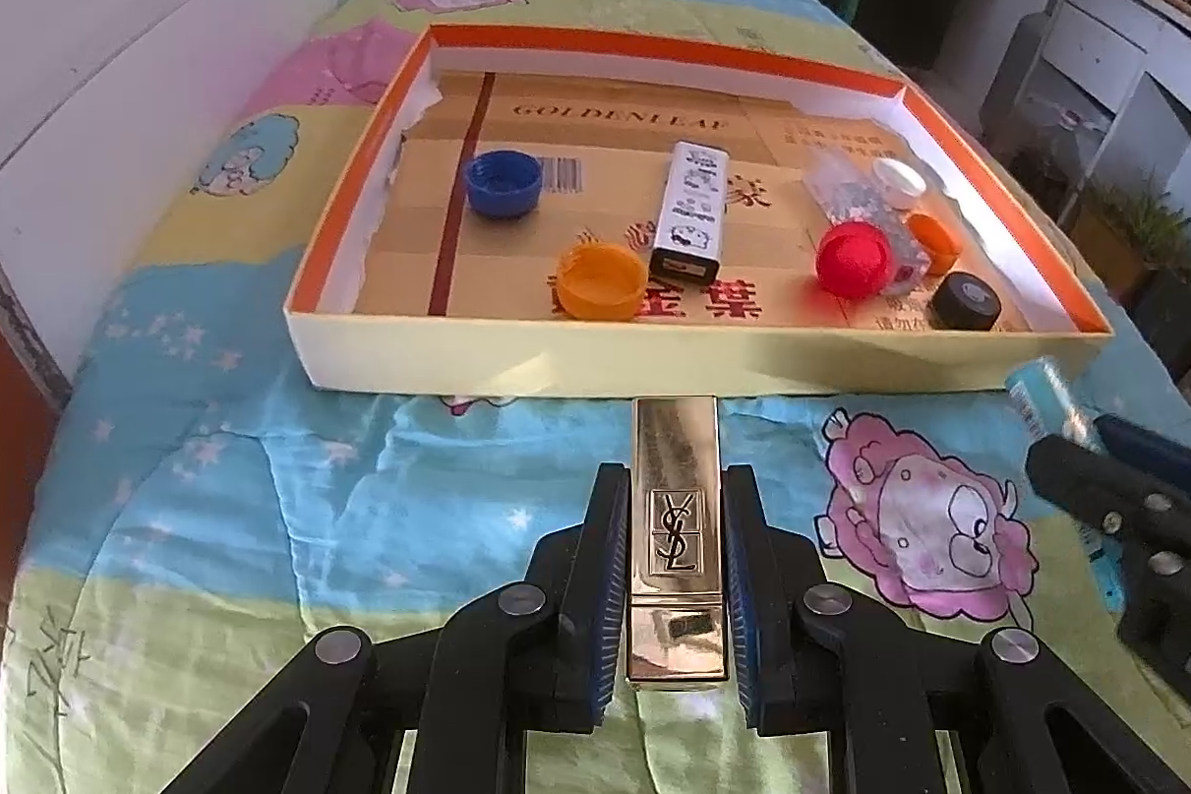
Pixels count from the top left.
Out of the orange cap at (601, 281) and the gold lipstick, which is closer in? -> Closer: the gold lipstick
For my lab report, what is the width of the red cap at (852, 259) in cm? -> Around 3.1 cm across.
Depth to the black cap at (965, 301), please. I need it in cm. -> It's about 23.3 cm away.
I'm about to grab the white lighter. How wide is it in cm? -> About 2.5 cm, judging by the image.
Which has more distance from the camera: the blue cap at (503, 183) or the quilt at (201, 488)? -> The blue cap is more distant.
